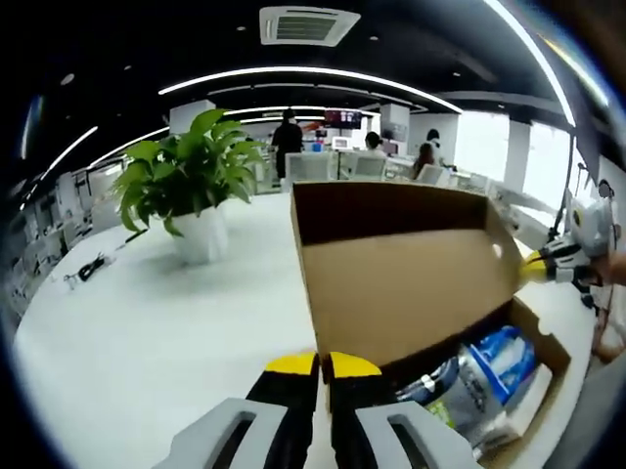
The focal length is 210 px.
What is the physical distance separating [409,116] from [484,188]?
3013 millimetres

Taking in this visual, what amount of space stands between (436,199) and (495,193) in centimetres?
461.3

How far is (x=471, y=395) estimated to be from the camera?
13.8cm

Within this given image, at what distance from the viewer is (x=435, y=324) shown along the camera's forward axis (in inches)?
6.69

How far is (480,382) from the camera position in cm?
14.6

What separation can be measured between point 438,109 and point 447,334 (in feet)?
20.669

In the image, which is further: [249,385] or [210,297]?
[210,297]

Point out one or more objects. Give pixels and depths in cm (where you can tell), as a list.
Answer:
- small cable (83, 269)
- lid (411, 283): 19.4 cm
- white table (147, 313)
- potted green plant (186, 181): 30.7 cm
- blue packet (494, 357)

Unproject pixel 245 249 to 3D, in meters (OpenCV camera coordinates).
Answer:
(-0.190, -0.018, 0.482)

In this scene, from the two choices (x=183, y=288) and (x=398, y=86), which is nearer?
(x=183, y=288)

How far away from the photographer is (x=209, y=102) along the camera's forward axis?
3.565 metres

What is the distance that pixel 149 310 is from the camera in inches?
11.10

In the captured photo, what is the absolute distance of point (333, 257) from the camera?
0.670ft

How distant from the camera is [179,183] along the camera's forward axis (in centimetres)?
30.1

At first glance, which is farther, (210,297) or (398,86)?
(398,86)

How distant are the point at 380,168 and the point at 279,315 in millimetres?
2398

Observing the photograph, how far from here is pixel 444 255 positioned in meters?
0.221

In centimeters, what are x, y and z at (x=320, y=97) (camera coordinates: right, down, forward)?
(-10.0, -453.3, 460.5)
